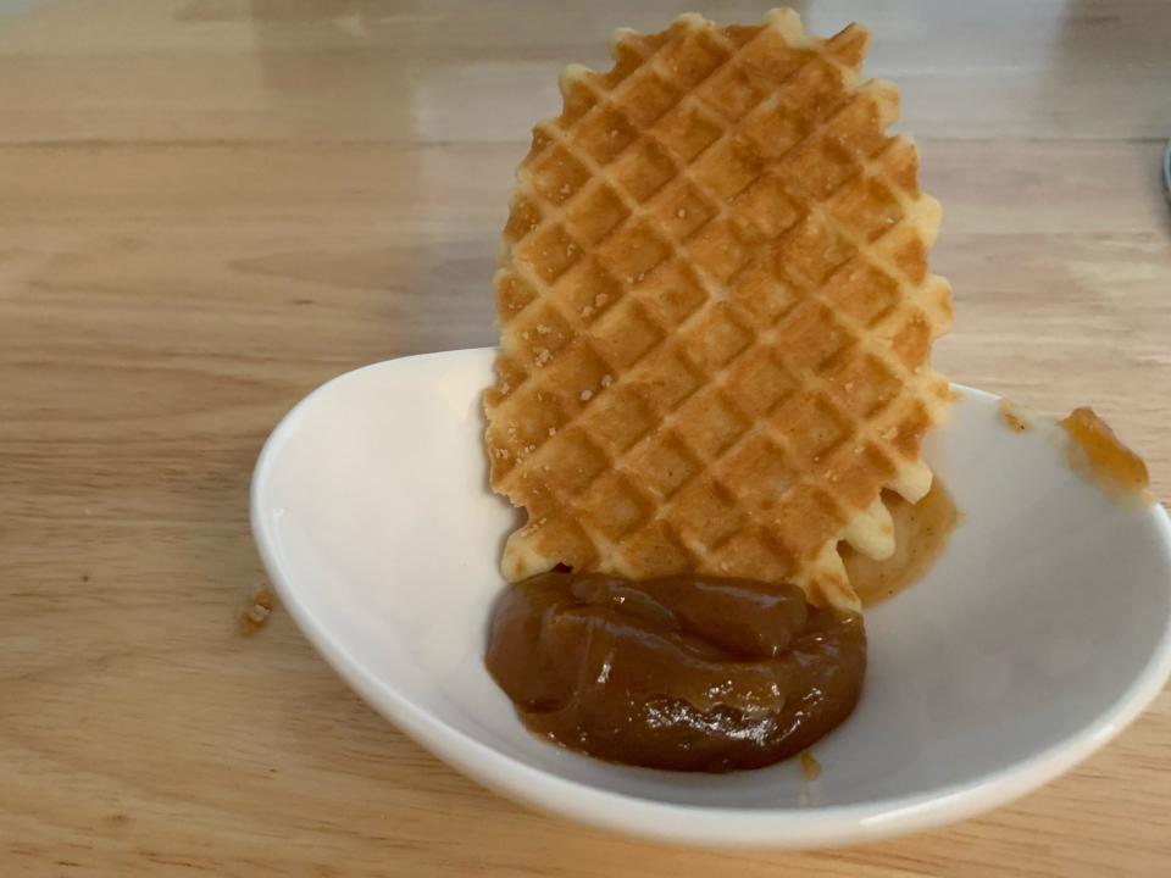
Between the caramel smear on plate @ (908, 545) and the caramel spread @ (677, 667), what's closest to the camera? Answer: caramel spread
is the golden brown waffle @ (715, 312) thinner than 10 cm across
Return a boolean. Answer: True
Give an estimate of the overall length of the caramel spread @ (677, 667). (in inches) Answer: 2
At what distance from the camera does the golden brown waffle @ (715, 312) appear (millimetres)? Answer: 225
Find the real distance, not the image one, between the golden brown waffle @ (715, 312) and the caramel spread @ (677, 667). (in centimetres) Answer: 6
